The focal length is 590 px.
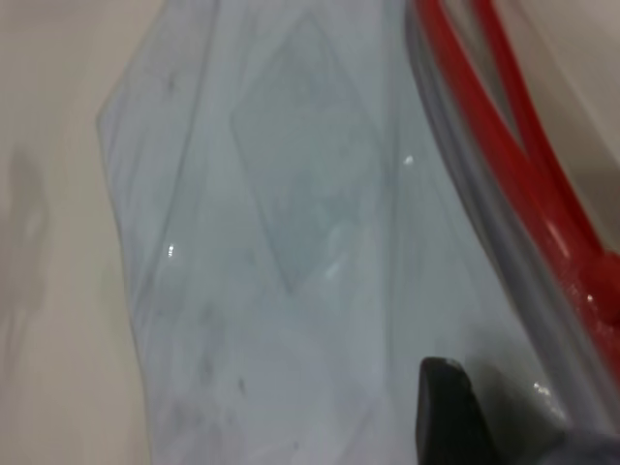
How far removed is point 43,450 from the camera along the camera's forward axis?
14.96 inches

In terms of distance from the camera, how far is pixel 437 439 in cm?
9.0

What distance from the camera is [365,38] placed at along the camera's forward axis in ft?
0.683

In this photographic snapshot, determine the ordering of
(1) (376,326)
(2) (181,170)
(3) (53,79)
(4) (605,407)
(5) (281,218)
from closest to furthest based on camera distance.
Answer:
(4) (605,407) < (1) (376,326) < (5) (281,218) < (2) (181,170) < (3) (53,79)

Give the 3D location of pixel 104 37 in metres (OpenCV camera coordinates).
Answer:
(-0.129, -0.129, 0.382)

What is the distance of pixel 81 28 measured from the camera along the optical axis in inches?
16.39

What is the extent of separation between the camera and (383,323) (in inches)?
7.38

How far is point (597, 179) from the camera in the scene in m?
0.142

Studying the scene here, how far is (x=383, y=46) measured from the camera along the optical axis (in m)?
0.201

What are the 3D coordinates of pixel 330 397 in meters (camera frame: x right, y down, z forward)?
(0.009, 0.054, 0.201)

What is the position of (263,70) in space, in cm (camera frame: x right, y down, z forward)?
(-1.8, -7.2, 25.3)

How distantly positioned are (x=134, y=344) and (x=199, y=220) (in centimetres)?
8.1

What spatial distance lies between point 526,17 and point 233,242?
0.144m

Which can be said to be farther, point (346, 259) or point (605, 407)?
point (346, 259)

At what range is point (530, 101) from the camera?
15.4 centimetres

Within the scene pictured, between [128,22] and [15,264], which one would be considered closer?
[128,22]

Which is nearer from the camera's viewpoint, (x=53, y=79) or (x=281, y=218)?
(x=281, y=218)

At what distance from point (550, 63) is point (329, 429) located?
13.1 cm

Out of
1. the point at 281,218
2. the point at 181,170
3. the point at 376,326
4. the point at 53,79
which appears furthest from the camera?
the point at 53,79

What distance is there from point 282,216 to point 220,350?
6.6 cm

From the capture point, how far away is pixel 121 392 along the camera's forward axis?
1.027 feet

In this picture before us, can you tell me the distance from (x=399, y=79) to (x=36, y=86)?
0.376 metres

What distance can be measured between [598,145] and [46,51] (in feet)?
1.434
